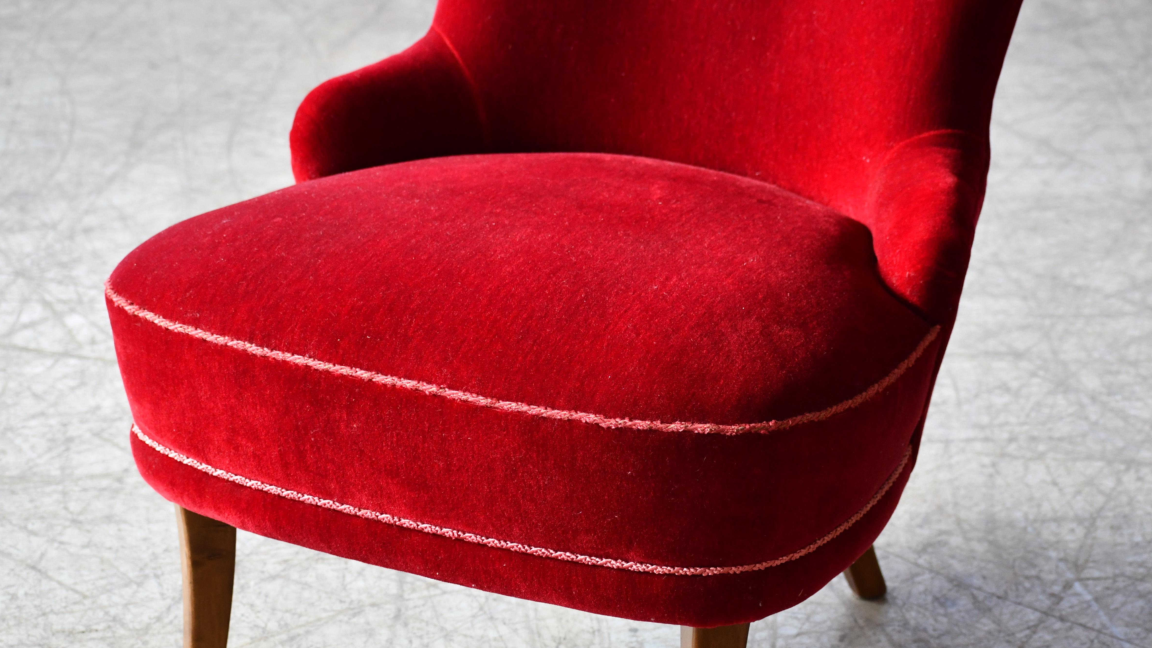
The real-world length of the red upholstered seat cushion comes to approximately 1.8 feet.
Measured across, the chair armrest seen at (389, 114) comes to 0.3 feet.
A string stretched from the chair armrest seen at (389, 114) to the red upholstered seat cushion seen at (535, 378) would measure 1.5 feet.
